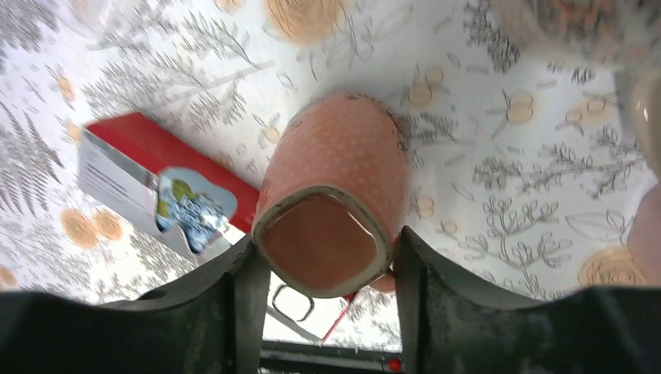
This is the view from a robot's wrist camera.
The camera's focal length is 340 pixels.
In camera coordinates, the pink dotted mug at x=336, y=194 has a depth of 11.2 centimetres.
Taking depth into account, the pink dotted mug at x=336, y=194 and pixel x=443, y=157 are 9.0 centimetres apart.
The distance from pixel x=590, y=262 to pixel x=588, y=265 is 0.2 centimetres.
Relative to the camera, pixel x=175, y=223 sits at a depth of 20.3 centimetres.
